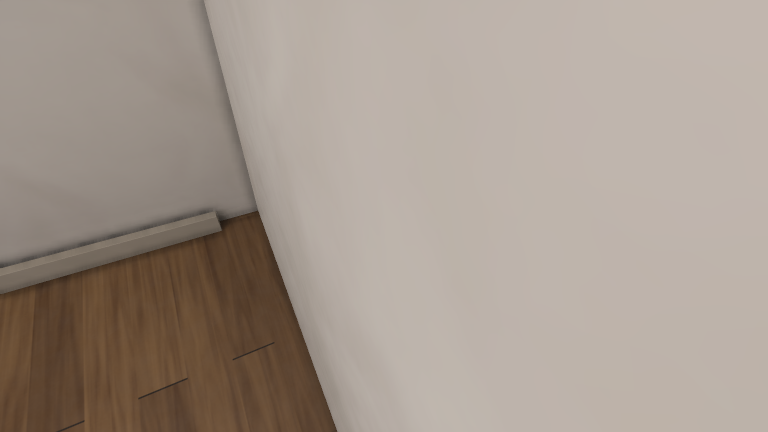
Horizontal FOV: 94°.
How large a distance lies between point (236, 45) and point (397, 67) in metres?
0.51

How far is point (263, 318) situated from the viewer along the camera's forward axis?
120.7cm

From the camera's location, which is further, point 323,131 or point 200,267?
point 200,267

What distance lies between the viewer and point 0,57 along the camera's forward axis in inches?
30.02

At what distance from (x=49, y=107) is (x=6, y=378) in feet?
2.57

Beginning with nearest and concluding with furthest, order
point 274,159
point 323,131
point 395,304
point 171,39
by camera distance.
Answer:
1. point 395,304
2. point 323,131
3. point 274,159
4. point 171,39

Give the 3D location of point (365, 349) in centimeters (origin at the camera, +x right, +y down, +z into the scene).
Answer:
(-1.7, 12.4, 33.3)

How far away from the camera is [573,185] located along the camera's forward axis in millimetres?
78

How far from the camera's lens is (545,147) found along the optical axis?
0.270 feet

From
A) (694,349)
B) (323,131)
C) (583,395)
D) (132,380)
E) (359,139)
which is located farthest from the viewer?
(132,380)

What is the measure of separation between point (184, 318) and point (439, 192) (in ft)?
4.24

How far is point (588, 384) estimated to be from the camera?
0.301ft

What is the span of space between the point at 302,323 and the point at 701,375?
1.05 metres

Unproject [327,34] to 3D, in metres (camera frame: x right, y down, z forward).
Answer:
(-0.029, -0.094, 0.186)

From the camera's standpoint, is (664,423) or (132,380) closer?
(664,423)

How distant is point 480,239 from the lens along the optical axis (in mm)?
116

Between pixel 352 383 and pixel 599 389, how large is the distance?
1.426 ft

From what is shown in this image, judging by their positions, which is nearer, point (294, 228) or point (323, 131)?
point (323, 131)

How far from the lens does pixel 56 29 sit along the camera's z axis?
0.77m

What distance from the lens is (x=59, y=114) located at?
2.927 ft

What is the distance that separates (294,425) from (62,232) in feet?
3.12

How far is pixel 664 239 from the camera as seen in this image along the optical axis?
6.5cm

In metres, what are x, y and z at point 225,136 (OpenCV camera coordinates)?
(-0.507, -0.254, 1.148)
